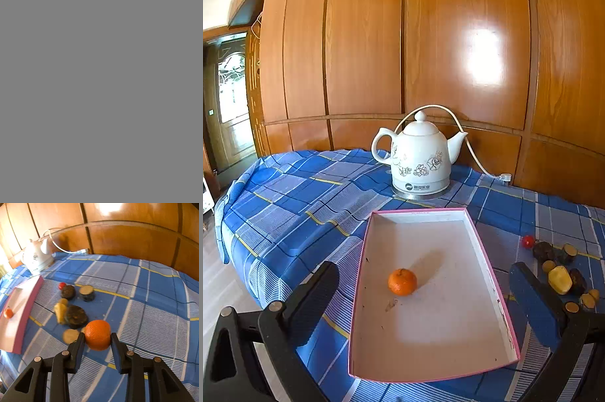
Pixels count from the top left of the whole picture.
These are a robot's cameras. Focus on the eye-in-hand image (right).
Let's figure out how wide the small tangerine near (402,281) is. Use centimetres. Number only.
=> 4.0
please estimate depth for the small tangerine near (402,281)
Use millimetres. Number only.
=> 246
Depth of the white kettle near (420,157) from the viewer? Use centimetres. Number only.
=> 43.0
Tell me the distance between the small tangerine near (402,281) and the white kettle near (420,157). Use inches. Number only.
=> 10.7
